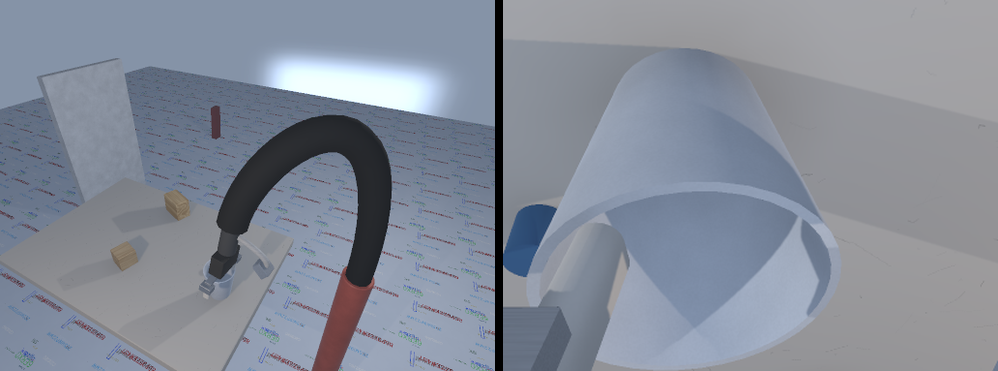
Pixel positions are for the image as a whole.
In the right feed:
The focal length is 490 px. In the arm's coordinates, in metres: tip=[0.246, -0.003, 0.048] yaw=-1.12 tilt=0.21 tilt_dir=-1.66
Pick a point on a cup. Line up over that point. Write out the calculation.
Cup: at (695, 244)
Spot straight below the gripper: (779, 47)
Error right in the image ≈ -0.042 m
Error up in the image ≈ -0.057 m
Image right, in the arm's axes = (cos(yaw), sin(yaw)) = (cos(-1.12), sin(-1.12)) = (0.436, -0.900)
Image up, in the arm's axes = (-sin(yaw), cos(yaw)) = (0.900, 0.436)
Move = error right × image right + error up × image up = -0.042 × (0.436, -0.900) + (-0.057) × (0.900, 0.436) = (-0.070, 0.013) m
Target = tip + move = (0.246, -0.003) + (-0.070, 0.013) = (0.176, 0.010) m
Length of the move = √((-0.070)² + 0.013²) = 0.071 m
Lined up before the move (within 0.02 m)? 0.071 ≥ 0.02, so no
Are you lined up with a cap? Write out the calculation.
Cap: at (527, 237)
Spot straight below the gripper: (779, 47)
Error right in the image ≈ -0.112 m
Error up in the image ≈ -0.066 m
Image right, in the arm's axes = (cos(yaw), sin(yaw)) = (cos(-1.12), sin(-1.12)) = (0.436, -0.900)
Image up, in the arm's axes = (-sin(yaw), cos(yaw)) = (0.900, 0.436)
Move = error right × image right + error up × image up = -0.112 × (0.436, -0.900) + (-0.066) × (0.900, 0.436) = (-0.108, 0.072) m
Target = tip + move = (0.246, -0.003) + (-0.108, 0.072) = (0.138, 0.069) m
Length of the move = √((-0.108)² + 0.072²) = 0.130 m
Lined up (within 0.02 m)? 0.130 ≥ 0.02, so no
